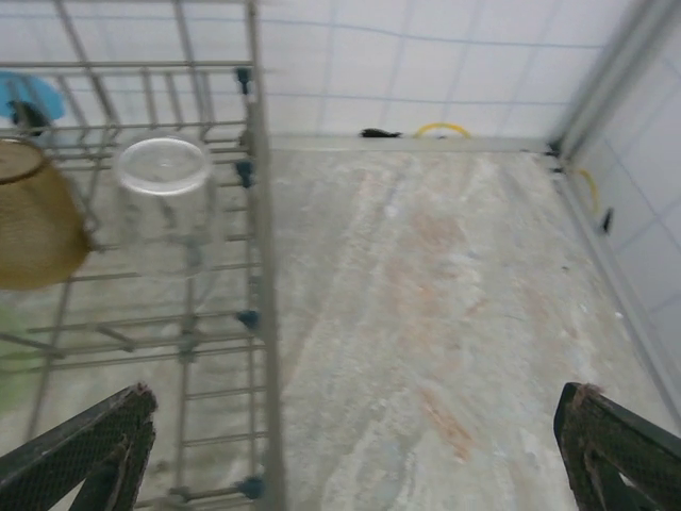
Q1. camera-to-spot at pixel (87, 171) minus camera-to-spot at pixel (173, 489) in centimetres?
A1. The spot at pixel (87, 171) is 15.1 centimetres farther back.

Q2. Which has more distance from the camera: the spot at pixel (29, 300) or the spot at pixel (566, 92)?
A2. Farther: the spot at pixel (566, 92)

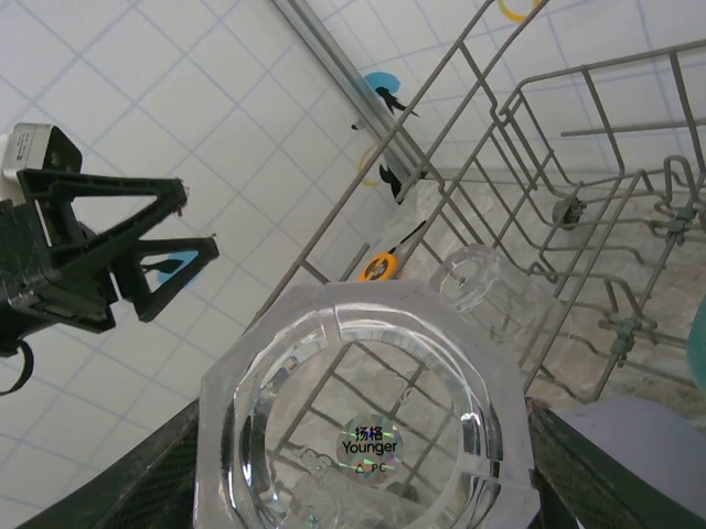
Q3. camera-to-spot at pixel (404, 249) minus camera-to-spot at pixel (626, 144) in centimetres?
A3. The spot at pixel (404, 249) is 17.8 centimetres farther back.

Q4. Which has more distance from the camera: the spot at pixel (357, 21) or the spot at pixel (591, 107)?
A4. Farther: the spot at pixel (357, 21)

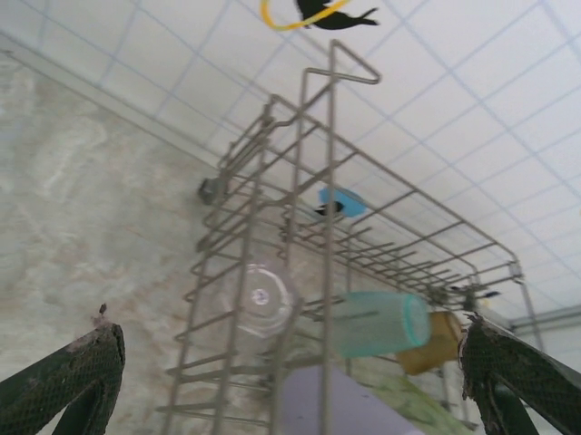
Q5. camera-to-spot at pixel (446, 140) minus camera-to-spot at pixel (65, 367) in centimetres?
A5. The spot at pixel (446, 140) is 39.4 centimetres farther back.

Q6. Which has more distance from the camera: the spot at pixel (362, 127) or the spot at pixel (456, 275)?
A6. Farther: the spot at pixel (456, 275)

